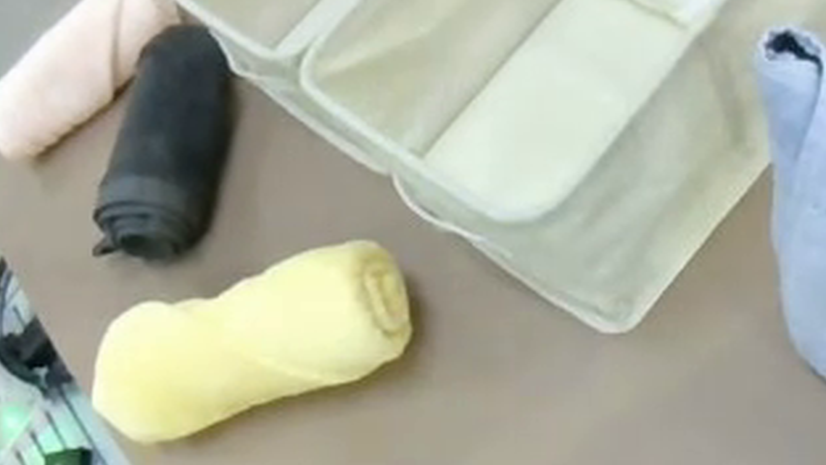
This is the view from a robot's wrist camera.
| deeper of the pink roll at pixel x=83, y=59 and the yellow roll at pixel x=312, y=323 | the pink roll |
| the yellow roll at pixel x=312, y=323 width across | 8 cm |
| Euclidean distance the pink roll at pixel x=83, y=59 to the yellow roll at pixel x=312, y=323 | 45 cm |
